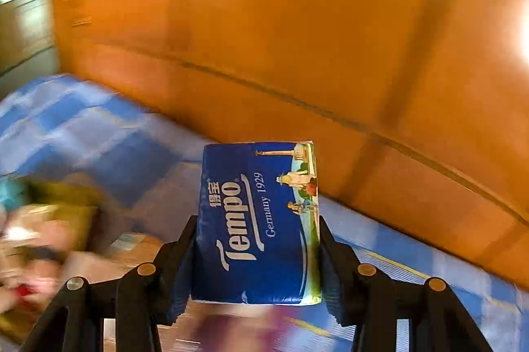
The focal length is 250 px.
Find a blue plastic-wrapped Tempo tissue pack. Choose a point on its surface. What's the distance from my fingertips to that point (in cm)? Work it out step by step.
Where the fingertips would meet: pixel (257, 222), depth: about 12.9 cm
Blue plastic-wrapped Tempo tissue pack: pixel (257, 240), depth: about 9.2 cm
Ahead = object depth - fingertip depth = 9.2 - 12.9 = -3.7 cm
Right of the fingertips: about 0.0 cm
Down from the fingertips: about -0.3 cm
Total distance = sqrt(ahead^2 + right^2 + down^2) = sqrt((-3.7)^2 + 0.0^2 + (-0.3)^2) = 3.7 cm
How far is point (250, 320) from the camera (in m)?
0.18
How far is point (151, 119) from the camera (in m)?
0.53
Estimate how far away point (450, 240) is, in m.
0.38
